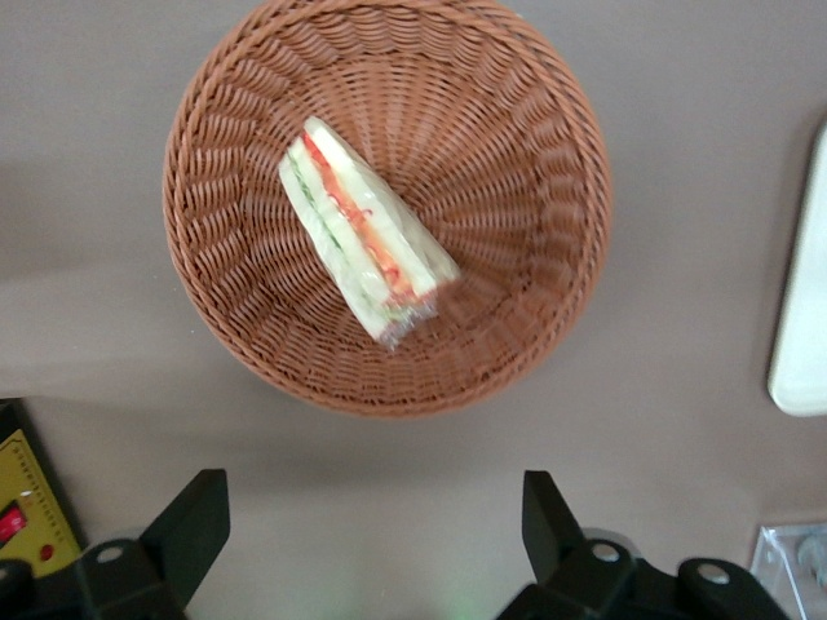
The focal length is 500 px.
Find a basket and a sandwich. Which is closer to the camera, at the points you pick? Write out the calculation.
Basket: at (543, 142), depth ≈ 33.3 cm
Sandwich: at (367, 233), depth ≈ 28.5 cm
Comparison: 28.5 < 33.3
Closer to the camera: sandwich
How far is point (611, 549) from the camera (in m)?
0.102
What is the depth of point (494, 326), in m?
0.391
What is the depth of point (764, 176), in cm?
36.8
